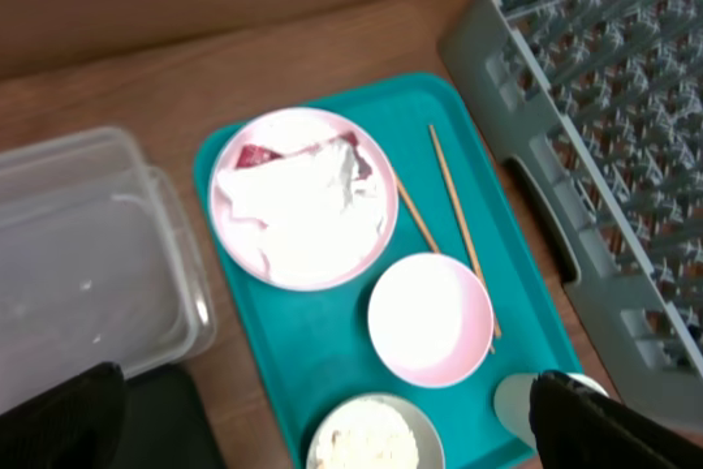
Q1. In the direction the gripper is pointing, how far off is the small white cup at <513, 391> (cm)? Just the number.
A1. 22.3

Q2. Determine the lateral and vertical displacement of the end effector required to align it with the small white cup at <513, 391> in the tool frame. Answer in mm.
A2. right by 174, down by 236

